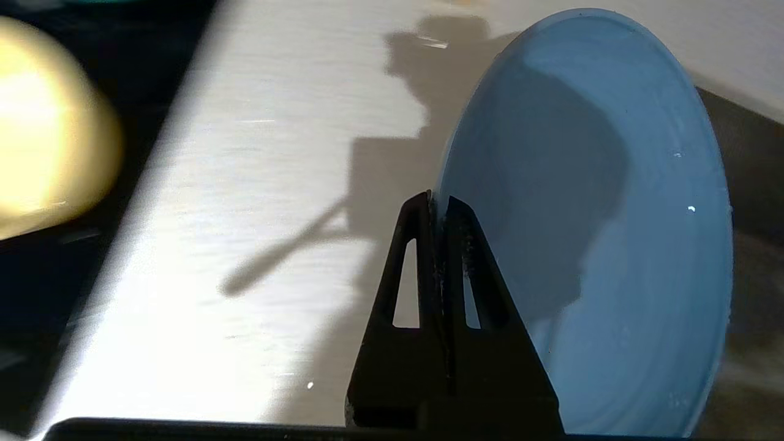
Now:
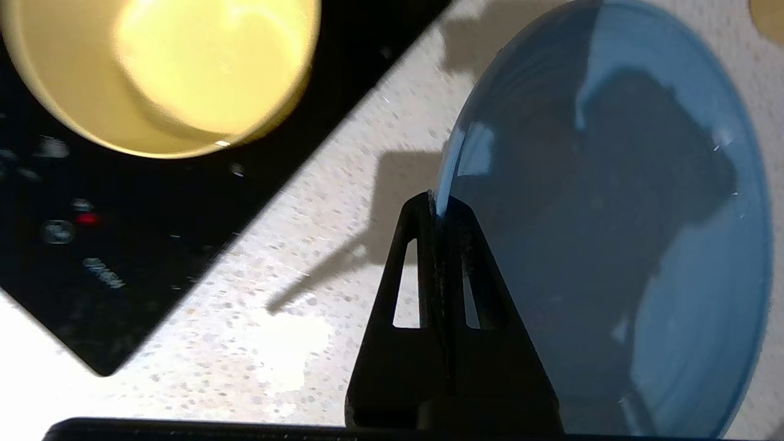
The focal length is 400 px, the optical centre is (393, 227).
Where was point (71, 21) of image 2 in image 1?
out of view
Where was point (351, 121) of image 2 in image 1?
[154, 177]
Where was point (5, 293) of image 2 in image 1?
out of view
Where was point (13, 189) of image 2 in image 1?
out of view
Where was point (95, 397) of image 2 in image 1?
out of view
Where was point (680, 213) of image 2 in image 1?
[429, 155]
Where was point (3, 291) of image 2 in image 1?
out of view
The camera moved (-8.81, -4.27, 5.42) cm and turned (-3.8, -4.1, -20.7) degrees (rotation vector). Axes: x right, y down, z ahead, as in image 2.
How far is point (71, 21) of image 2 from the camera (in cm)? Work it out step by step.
Same point in image 1: out of view, so can't triangulate
Depth by eye ~ 16.8 cm
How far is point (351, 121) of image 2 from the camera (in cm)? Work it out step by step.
Same point in image 1: (154, 177)
Lens distortion: small
With the camera's turn undone = (154, 177) rotated by (3.8, 4.1, 20.7) degrees = (224, 78)
Shift in x = 224 - 351 = -127 px
Pixels from centre = 224 - 393 = -169 px
Depth = (focal length * move right - pixels from centre * move ahead) / shift = (400 * (-8.81) - (-169) * 5.42) / (-127) = (-3524 - (-915.98)) / (-127) = -2608.02 / (-127) = 20.5 cm
